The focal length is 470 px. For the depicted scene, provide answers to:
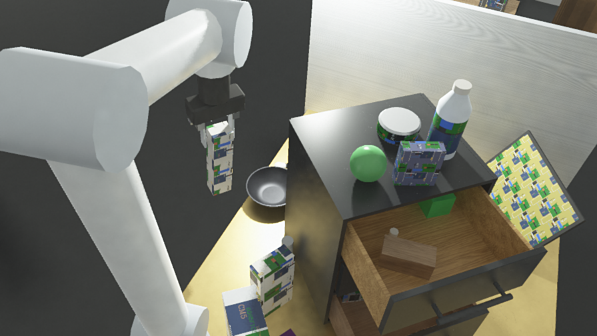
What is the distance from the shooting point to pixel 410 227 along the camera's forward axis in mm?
956

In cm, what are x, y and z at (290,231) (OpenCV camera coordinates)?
(-2.1, 15.8, 118.7)

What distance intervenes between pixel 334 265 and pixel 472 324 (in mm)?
349

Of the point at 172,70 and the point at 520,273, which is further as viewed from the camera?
the point at 520,273

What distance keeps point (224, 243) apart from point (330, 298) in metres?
0.35

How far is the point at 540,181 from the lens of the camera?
4.057 feet

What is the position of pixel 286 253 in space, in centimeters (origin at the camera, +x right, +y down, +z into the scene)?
(-2.5, 17.9, 99.5)

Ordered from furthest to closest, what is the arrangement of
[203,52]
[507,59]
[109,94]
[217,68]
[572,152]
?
[572,152] → [507,59] → [217,68] → [203,52] → [109,94]

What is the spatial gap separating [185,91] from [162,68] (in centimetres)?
216.7

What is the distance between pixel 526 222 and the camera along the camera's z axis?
48.28 inches

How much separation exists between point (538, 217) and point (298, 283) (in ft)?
2.07

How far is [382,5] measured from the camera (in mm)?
1275

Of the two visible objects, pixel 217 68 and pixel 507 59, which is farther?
pixel 507 59

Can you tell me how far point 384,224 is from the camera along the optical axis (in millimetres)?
957

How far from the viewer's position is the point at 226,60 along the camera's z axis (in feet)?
2.54

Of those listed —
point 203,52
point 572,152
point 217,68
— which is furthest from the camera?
point 572,152

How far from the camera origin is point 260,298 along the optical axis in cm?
100.7

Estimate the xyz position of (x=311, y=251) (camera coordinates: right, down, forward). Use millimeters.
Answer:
(29, 182, 1038)

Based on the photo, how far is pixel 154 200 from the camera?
82.81 inches

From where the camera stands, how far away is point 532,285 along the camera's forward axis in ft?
3.87

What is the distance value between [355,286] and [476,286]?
0.855ft

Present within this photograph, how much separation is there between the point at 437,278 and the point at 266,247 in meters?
0.48
